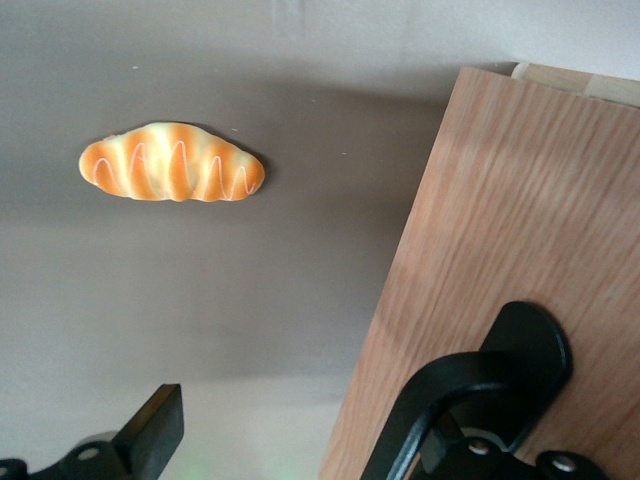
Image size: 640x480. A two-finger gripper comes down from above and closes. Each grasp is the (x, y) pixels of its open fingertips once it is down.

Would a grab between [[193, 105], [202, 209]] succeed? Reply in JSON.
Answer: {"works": true}

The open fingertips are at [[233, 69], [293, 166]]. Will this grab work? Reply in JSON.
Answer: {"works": false, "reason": "misses"}

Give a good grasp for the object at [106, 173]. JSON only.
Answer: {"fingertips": [[158, 105], [197, 207]]}

